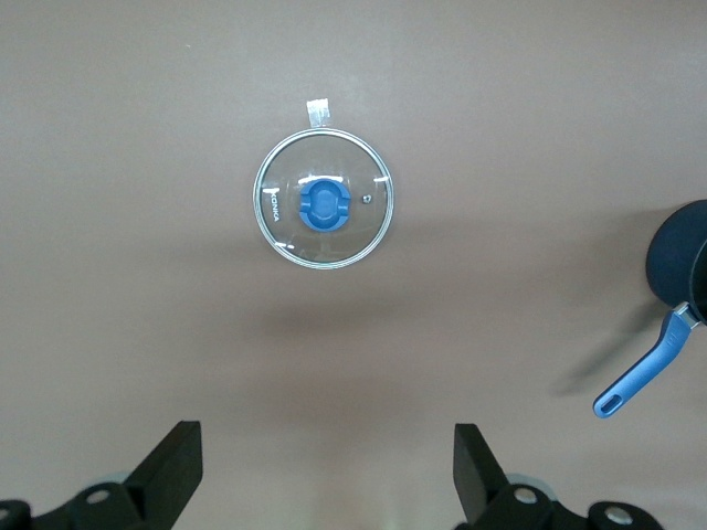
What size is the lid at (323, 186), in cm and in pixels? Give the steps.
Physical size: about 17.1 cm
Endpoints: (323, 127), (323, 267)
Apparent size = 267 - 127 = 140 px
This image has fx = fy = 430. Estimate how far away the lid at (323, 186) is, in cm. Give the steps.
Depth = focal length * physical size / apparent size = 430 * 17.1 / 140 = 52.5 cm
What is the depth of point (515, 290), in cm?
57.7
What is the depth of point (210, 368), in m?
0.574
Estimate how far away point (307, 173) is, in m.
0.519
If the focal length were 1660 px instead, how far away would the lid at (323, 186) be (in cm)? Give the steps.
Depth = focal length * physical size / apparent size = 1660 * 17.1 / 140 = 202.8 cm
